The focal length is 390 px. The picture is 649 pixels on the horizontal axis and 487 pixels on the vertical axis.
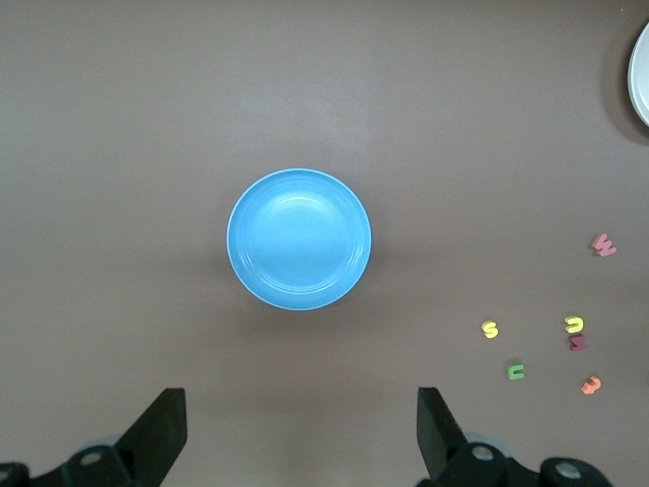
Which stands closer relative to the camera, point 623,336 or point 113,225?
point 113,225

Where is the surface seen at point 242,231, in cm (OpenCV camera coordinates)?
(-11.8, -2.2, 54.7)

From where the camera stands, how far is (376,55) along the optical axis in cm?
52.5

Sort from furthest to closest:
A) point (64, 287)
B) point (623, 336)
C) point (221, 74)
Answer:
point (623, 336)
point (64, 287)
point (221, 74)

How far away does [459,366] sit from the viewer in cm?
61.3

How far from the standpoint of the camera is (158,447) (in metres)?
0.13

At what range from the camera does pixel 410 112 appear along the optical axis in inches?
21.29

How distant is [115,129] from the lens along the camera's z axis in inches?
20.72

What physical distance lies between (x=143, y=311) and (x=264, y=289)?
0.18 meters

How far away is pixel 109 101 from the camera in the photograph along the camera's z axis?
0.52m

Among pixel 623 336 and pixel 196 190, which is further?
pixel 623 336

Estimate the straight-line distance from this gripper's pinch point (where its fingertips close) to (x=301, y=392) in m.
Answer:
0.47

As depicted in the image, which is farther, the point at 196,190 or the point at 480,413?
the point at 480,413

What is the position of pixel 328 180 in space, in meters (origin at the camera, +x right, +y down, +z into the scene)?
(0.001, -0.092, 0.535)

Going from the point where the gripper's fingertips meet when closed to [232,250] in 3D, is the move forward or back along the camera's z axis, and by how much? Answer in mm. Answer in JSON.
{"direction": "forward", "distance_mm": 376}

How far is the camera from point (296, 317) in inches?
23.06

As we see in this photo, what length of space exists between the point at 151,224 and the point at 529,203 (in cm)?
54.5

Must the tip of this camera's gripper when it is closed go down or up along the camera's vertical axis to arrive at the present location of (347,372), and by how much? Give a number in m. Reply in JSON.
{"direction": "down", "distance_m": 0.130}

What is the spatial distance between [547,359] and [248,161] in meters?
0.55

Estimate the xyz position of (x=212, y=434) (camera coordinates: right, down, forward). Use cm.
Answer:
(-18.1, 29.4, 61.4)

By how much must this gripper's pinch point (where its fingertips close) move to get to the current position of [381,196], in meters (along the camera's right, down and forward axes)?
(0.087, -0.136, 0.396)

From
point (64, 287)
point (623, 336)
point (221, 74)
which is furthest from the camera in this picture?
point (623, 336)

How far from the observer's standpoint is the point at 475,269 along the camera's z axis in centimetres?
58.6

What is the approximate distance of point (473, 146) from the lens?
55.3 cm

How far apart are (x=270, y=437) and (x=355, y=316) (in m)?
0.24

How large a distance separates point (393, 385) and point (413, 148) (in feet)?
1.18

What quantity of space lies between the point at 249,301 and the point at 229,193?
16.0 cm
